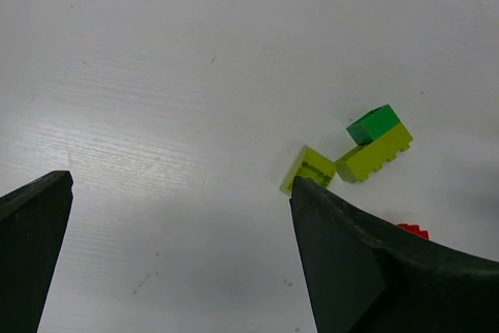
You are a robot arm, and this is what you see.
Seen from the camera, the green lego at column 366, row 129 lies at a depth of 35.1cm.
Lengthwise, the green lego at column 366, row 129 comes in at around 4.1cm.
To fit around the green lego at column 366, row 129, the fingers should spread 2.3cm.
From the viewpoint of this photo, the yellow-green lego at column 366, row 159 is 34.6cm away.
